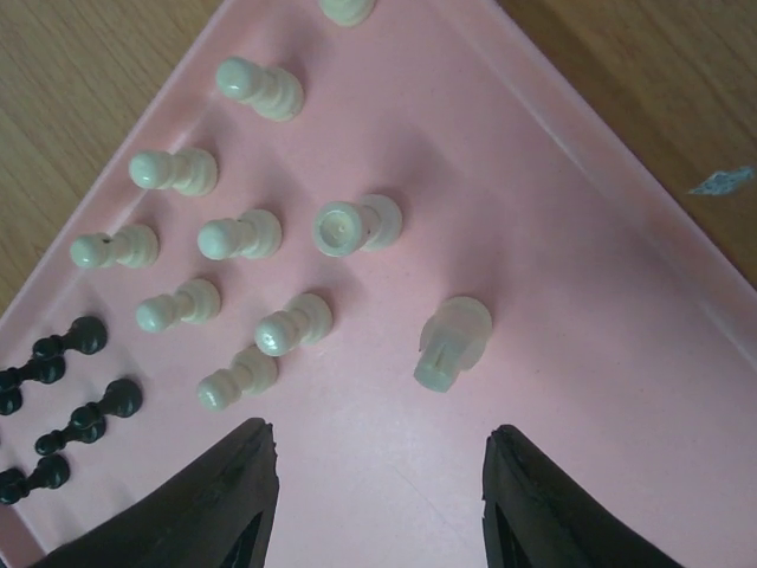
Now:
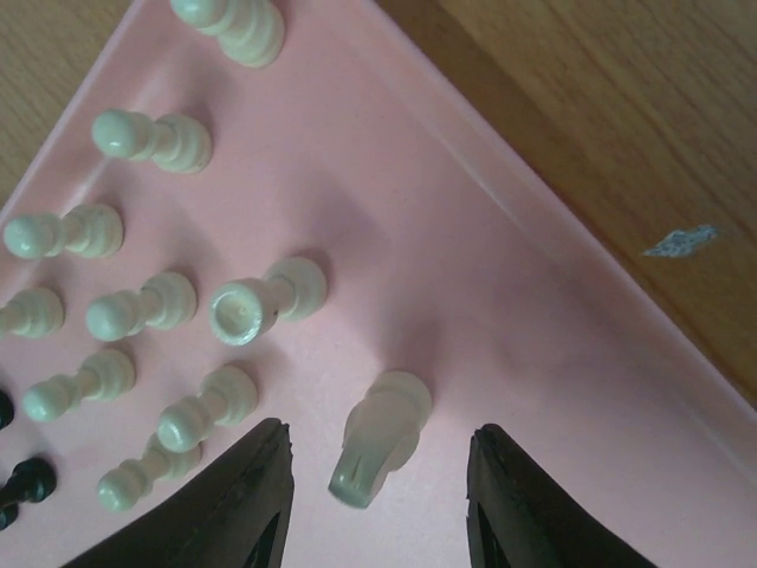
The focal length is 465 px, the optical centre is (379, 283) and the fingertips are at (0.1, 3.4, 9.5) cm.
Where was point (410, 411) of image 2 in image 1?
[478, 324]
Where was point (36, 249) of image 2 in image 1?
[153, 181]
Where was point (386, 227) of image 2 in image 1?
[459, 168]
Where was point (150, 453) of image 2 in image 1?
[237, 367]
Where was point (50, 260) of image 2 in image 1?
[151, 199]
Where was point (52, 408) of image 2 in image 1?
[159, 321]
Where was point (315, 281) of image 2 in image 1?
[394, 214]
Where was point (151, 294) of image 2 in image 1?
[247, 225]
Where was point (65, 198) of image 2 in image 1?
[168, 143]
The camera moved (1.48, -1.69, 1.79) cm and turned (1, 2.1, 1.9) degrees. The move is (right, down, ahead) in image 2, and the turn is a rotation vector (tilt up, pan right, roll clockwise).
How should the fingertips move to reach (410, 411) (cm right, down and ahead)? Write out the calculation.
Same point in image 1: (478, 324)
Lens distortion: small
With the camera's turn undone = (478, 324) rotated by (-1, -2.1, -1.9) degrees = (462, 329)
Parallax in y = 329 - 411 = -82 px
Pixels from centre = 329 - 283 = 46 px
Depth = (focal length × move down - pixels from centre × move ahead) / parallax = (465 × (-1.69) - 46 × 1.79) / (-82) = (-785.85 - 82.34) / (-82) = -868.19 / (-82) = 10.6 cm
Right of the camera = (x - centre x) × depth / focal length = (410 - 379) × 10.6 / 465 = 0.7 cm
Down from the camera = (y - centre y) × depth / focal length = (411 - 283) × 10.6 / 465 = 2.9 cm
From the fingertips = (right, down, depth) - fingertips = (0.7, 2.9, 10.6) - (0.1, 3.4, 9.5) = (0.6, -0.5, 1.1) cm
If I closed now, would that point be between the fingertips? maybe
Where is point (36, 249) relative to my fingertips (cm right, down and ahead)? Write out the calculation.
Same point in image 1: (153, 181)
Lens distortion: small
With the camera's turn undone = (153, 181) rotated by (-1, -2.1, -1.9) degrees = (129, 196)
Parallax in x = 129 - 36 = 93 px
Pixels from centre = 129 - 379 = -250 px
Depth = (focal length × move right - pixels from centre × move ahead) / parallax = (465 × 1.48 - (-250) × 1.79) / 93 = (688.2 - (-447.5)) / 93 = 1135.7 / 93 = 12.2 cm
Right of the camera = (x - centre x) × depth / focal length = (36 - 379) × 12.2 / 465 = -9.0 cm
Down from the camera = (y - centre y) × depth / focal length = (249 - 283) × 12.2 / 465 = -0.9 cm
From the fingertips = (right, down, depth) - fingertips = (-9.0, -0.9, 12.2) - (0.1, 3.4, 9.5) = (-9.1, -4.3, 2.7) cm
If I closed now, would that point be between the fingertips? no
